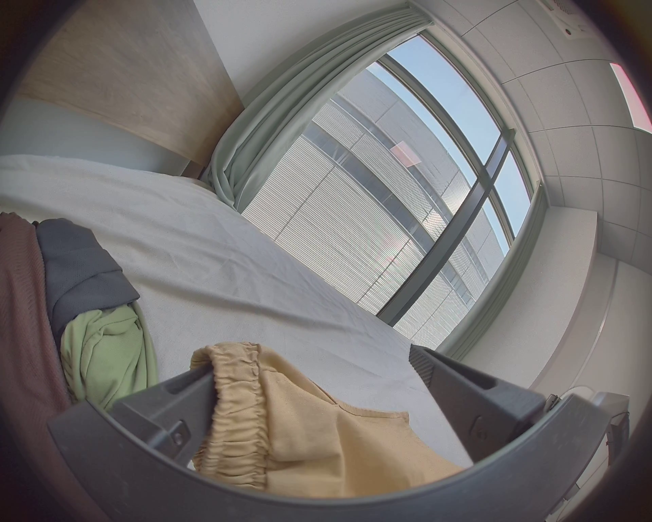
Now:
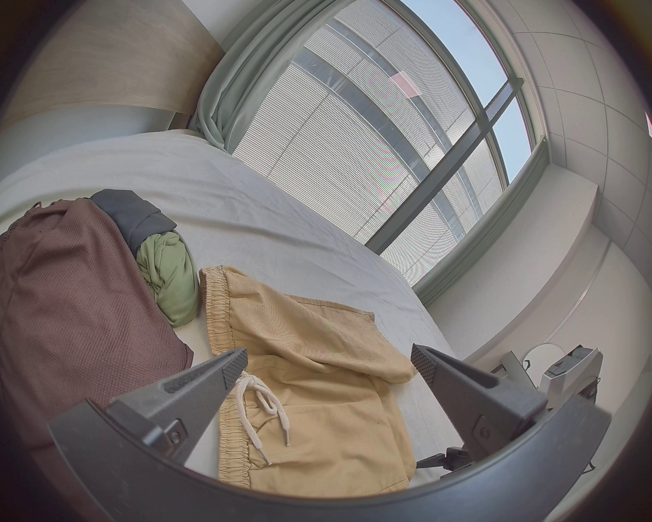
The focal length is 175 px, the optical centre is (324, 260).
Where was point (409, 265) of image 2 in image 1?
[421, 337]
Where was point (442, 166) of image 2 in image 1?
[448, 233]
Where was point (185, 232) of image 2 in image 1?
[157, 306]
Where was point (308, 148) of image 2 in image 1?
[318, 216]
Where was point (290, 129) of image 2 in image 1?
[301, 196]
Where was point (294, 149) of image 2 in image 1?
[303, 216]
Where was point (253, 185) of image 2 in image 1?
[259, 249]
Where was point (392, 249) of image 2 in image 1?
[403, 321]
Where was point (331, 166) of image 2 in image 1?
[340, 235]
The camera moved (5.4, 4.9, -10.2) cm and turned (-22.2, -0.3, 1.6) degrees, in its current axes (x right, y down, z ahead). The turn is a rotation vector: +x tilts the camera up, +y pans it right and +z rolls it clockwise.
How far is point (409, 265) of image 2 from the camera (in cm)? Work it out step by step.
Match in image 1: (421, 337)
Lens distortion: too large to triangulate
Depth ≈ 166.7 cm
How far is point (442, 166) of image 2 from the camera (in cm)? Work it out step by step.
Match in image 1: (448, 233)
Lens distortion: too large to triangulate
Depth ≈ 118.3 cm
